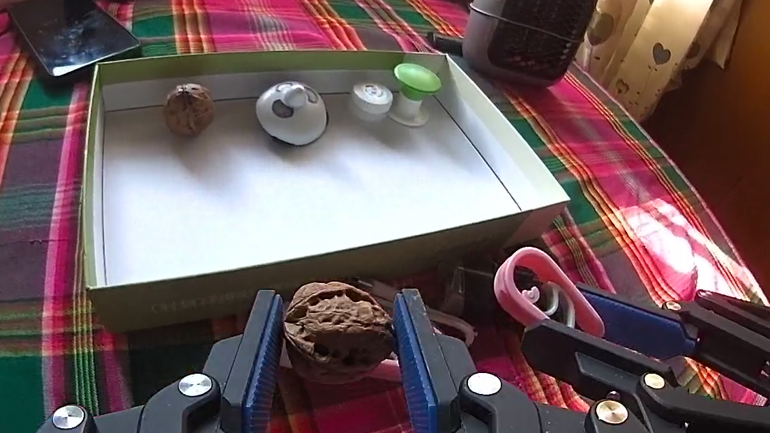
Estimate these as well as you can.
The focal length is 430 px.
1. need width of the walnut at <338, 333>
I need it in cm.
2.8
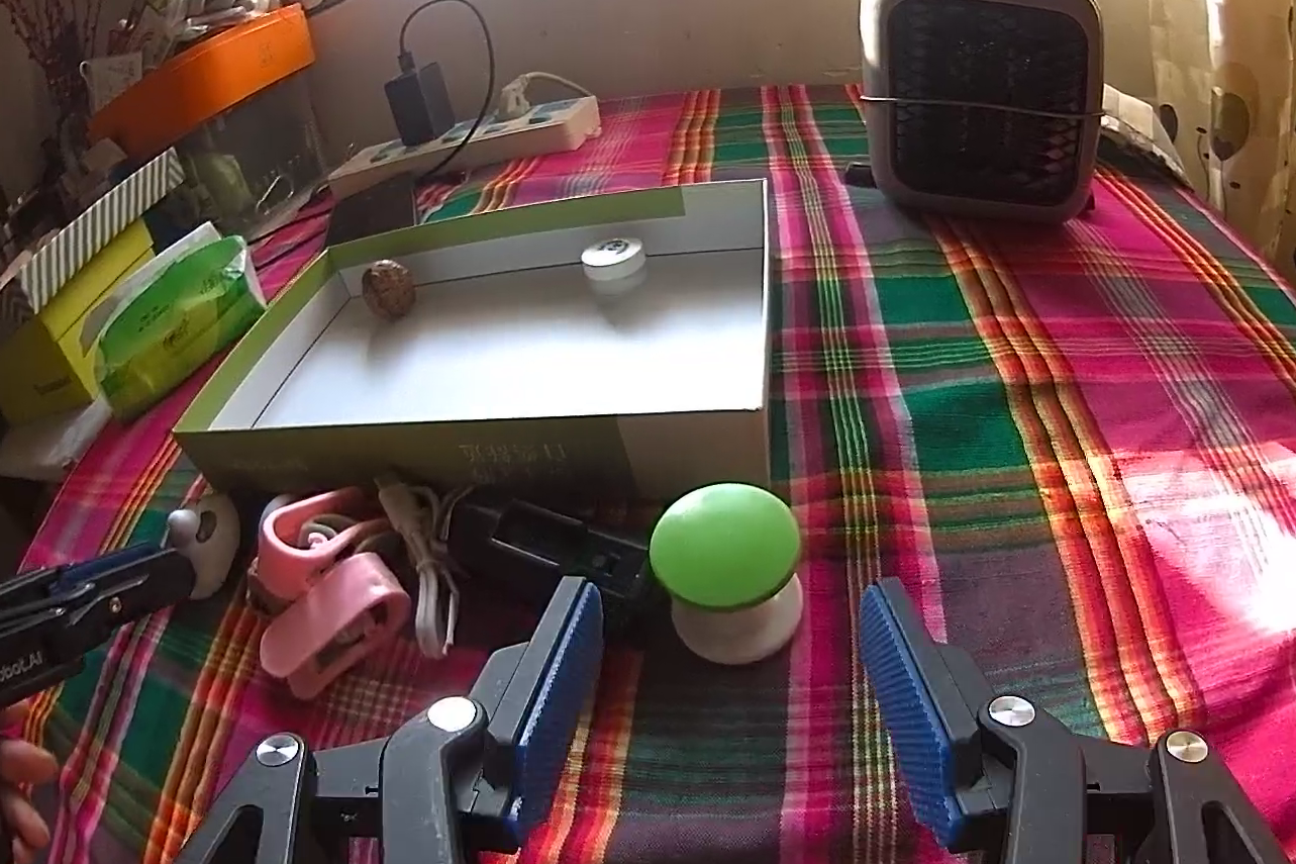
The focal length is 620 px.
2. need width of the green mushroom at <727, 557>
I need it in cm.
3.0
